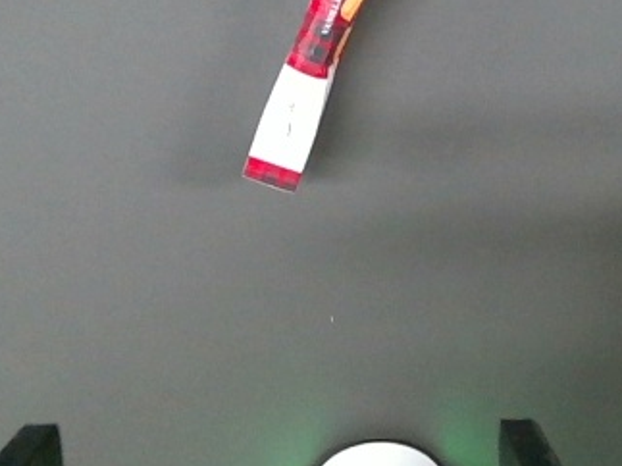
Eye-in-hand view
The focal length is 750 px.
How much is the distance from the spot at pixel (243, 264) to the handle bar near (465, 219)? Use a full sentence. I don't see the handle bar anywhere in the frame.
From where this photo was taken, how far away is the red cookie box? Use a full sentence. Along the camera's viewing axis, the red cookie box is 51 cm out.
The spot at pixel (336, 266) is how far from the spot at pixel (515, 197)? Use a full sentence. Taking depth into account, the spot at pixel (515, 197) and the spot at pixel (336, 266) are 17 cm apart.
